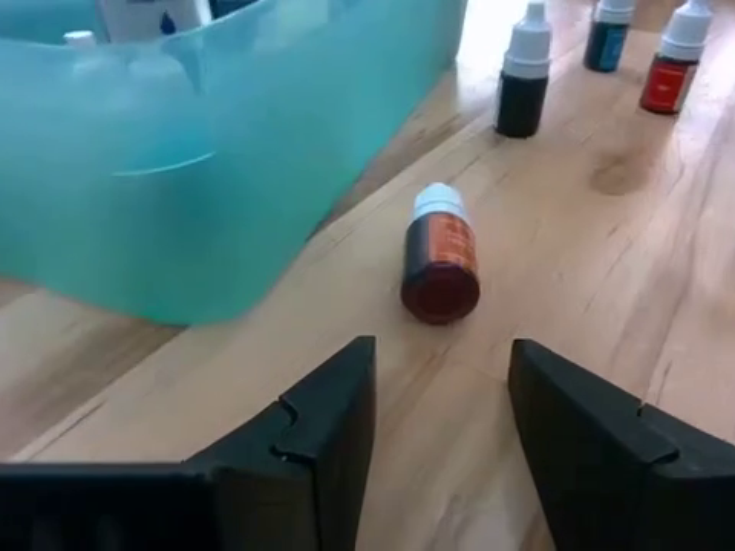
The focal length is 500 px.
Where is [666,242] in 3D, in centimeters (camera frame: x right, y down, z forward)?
(9.2, -1.0, 14.4)

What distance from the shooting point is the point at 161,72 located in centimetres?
9.1

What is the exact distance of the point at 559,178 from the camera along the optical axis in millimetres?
173

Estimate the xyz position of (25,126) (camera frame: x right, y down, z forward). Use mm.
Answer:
(-65, -29, 100)

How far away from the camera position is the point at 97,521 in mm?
37

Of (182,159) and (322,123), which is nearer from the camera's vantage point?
(182,159)

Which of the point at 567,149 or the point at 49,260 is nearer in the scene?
the point at 49,260

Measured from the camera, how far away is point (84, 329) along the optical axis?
0.127 meters

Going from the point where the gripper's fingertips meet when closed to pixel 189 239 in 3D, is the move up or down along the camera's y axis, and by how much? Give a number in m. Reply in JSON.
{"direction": "up", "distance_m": 0.028}

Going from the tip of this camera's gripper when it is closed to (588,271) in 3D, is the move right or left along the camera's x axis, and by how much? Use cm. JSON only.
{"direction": "right", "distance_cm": 4.4}

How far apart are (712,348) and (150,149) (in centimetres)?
13.3

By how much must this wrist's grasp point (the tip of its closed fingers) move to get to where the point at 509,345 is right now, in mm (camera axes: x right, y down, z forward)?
(15, -3, 10)

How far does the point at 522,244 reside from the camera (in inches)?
5.77

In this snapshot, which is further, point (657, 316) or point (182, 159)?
point (657, 316)

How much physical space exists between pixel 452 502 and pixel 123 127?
0.300 ft

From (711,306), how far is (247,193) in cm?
12.2

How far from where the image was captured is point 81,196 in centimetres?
10.7

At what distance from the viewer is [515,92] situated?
188 millimetres

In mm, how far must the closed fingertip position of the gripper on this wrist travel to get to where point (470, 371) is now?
7

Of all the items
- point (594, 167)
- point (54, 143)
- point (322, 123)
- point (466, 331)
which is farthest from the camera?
point (594, 167)

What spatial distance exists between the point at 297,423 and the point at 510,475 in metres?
0.049

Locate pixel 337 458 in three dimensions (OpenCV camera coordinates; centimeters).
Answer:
(-0.4, 2.5, 6.9)

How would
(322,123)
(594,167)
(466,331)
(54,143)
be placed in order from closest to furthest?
(54,143) < (466,331) < (322,123) < (594,167)

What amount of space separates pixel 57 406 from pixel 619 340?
0.425 ft

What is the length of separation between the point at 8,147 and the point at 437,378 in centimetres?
10.1

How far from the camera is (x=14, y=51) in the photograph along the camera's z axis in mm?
91

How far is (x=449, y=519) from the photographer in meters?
0.089
